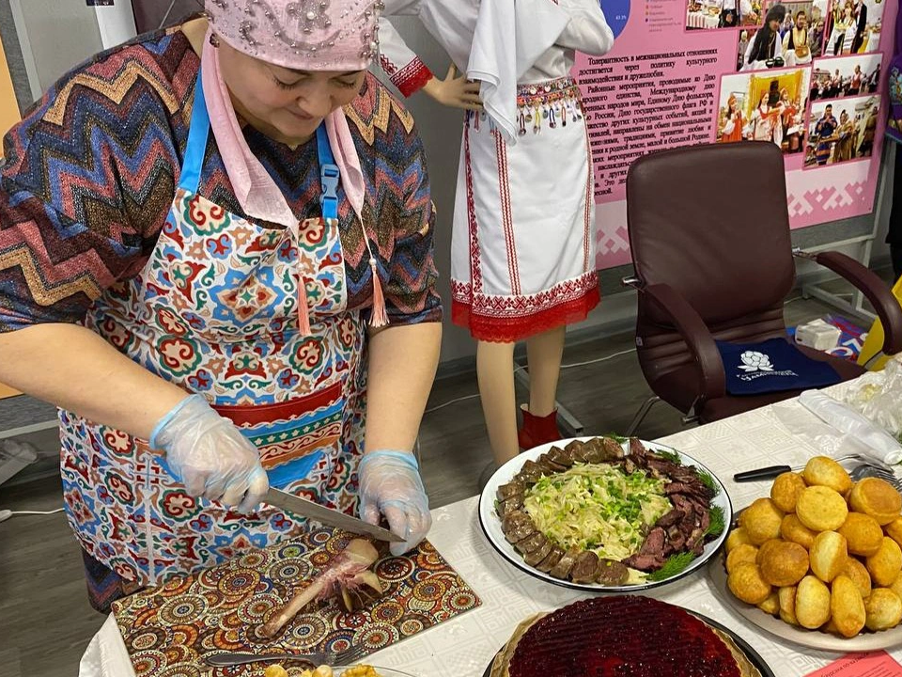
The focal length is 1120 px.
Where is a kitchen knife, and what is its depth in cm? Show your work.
Pixel: (326, 515)
Edges: (266, 494), (403, 540)
Apparent span = sqrt((403 - 266)**2 + (540 - 494)**2) = 145 px
True span ~ 19.9 cm
Depth = focal length * true span / apparent span = 1120 * 19.9 / 145 = 153.7 cm
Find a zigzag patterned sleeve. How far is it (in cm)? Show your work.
Pixel: (408, 222)
Edges: (396, 102), (415, 322)
Apparent span = sqrt((415 - 396)**2 + (322 - 102)**2) = 221 px
True span ~ 34.5 cm
Depth = focal length * true span / apparent span = 1120 * 34.5 / 221 = 174.8 cm
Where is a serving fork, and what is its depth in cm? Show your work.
Pixel: (303, 658)
Edges: (206, 660), (370, 652)
Apparent span = sqrt((370 - 206)**2 + (660 - 652)**2) = 164 px
True span ~ 21.7 cm
Depth = focal length * true span / apparent span = 1120 * 21.7 / 164 = 148.2 cm
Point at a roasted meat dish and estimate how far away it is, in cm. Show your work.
Pixel: (656, 534)
Edges: (502, 519), (708, 508)
Apparent span = sqrt((708 - 502)**2 + (519 - 508)**2) = 206 px
True span ~ 31.2 cm
Depth = focal length * true span / apparent span = 1120 * 31.2 / 206 = 169.6 cm
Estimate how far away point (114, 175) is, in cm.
144.3
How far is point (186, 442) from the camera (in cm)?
150.8
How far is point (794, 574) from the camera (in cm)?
149.7
